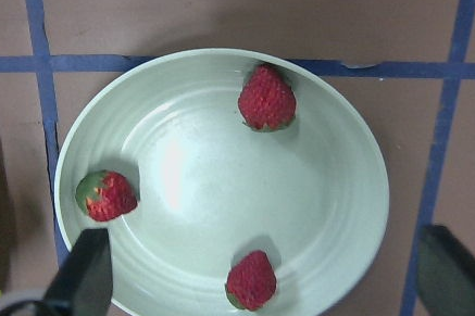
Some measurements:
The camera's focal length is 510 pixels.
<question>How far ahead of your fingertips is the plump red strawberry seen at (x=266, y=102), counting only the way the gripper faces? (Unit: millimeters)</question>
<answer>117mm</answer>
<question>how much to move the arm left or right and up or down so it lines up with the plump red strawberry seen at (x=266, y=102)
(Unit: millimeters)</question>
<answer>right 7mm, up 22mm</answer>
